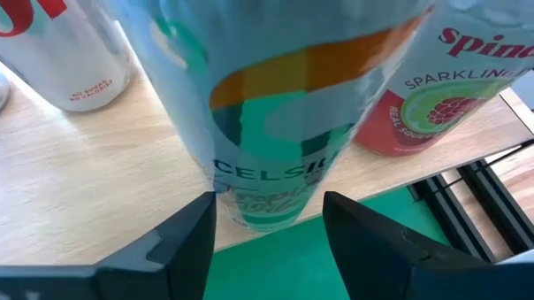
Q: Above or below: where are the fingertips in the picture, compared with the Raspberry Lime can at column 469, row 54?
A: In the picture, the fingertips are below the Raspberry Lime can at column 469, row 54.
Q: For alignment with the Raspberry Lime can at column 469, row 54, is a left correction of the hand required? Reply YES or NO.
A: NO
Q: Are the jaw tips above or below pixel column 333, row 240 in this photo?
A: The jaw tips appear above pixel column 333, row 240 in the photo.
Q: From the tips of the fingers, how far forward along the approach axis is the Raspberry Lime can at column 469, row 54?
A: 6mm or so.
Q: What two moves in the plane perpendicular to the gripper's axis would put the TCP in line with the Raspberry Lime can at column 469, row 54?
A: Shift 63mm right and 55mm up.
